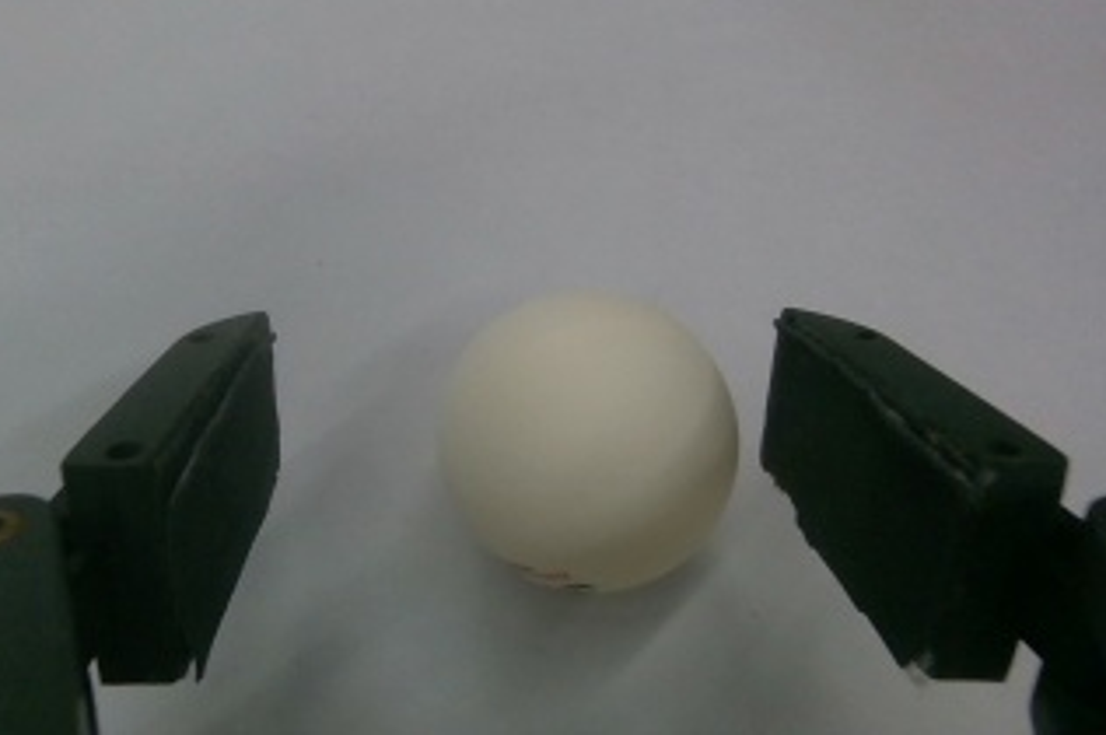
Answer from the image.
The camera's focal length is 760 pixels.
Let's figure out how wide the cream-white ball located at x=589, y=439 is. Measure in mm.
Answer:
37 millimetres
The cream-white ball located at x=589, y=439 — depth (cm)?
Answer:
8.7 centimetres
